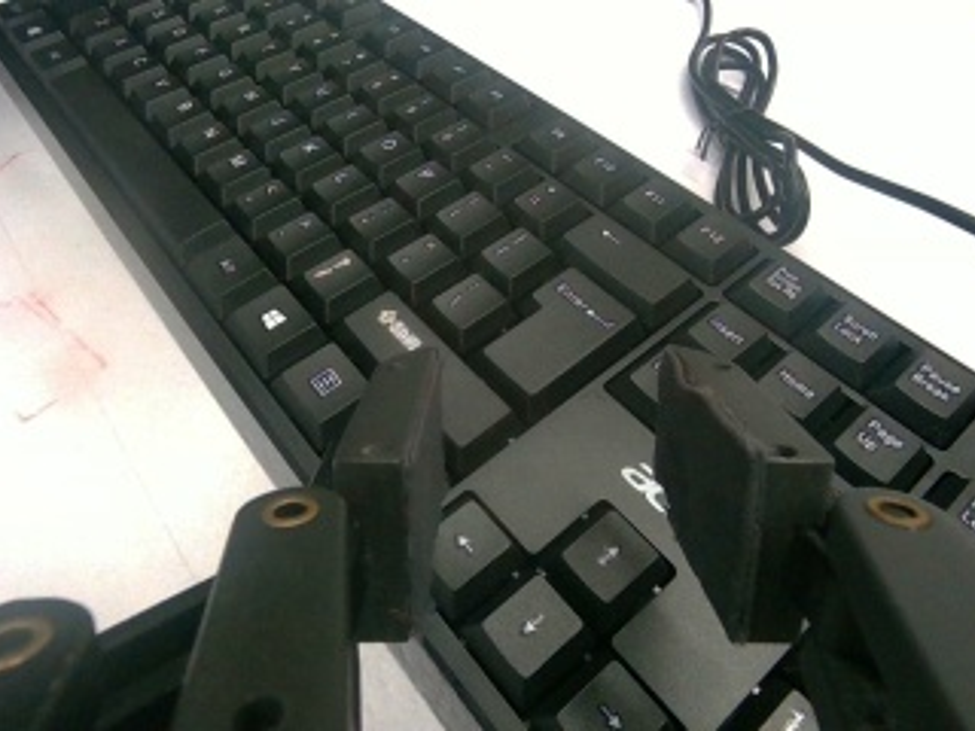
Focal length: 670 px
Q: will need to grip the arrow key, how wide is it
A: ~1.6 cm
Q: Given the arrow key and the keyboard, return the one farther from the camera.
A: The keyboard
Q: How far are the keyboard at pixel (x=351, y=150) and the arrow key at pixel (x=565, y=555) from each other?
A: ~13.6 cm
